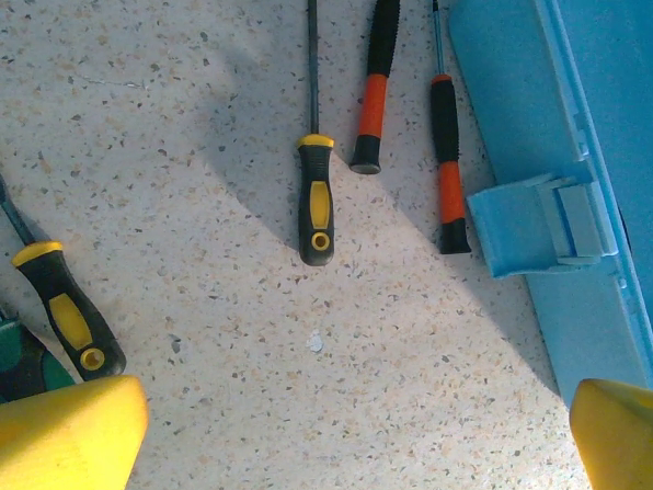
To keep the yellow-handled screwdriver at (86, 338) in the shot while discarding one half, right or left, which half goes?
right
Pulling a string tight with the yellow-and-black screwdriver at (314, 147) as the anchor and the yellow-handled screwdriver at (86, 338) as the far end, which way does it stretch in the image, left or right?
left
